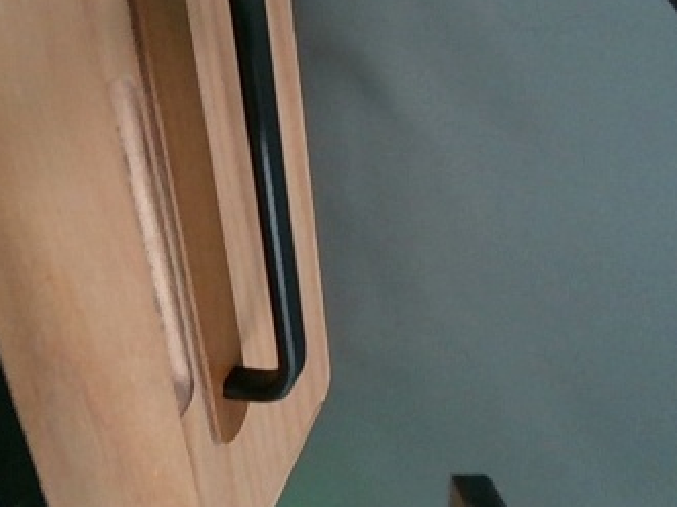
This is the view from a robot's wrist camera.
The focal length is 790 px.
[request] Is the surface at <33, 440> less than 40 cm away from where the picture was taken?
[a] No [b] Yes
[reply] [b]
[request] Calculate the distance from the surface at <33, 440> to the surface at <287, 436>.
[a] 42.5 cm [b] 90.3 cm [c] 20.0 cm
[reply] [c]
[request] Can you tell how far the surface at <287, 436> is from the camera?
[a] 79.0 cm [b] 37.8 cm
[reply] [b]
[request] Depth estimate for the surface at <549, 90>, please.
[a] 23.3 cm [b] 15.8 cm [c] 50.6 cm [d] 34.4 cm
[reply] [d]
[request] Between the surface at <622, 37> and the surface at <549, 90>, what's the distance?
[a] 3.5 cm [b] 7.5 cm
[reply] [a]
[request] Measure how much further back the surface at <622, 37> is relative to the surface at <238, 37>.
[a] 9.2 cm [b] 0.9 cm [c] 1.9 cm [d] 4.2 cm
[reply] [a]
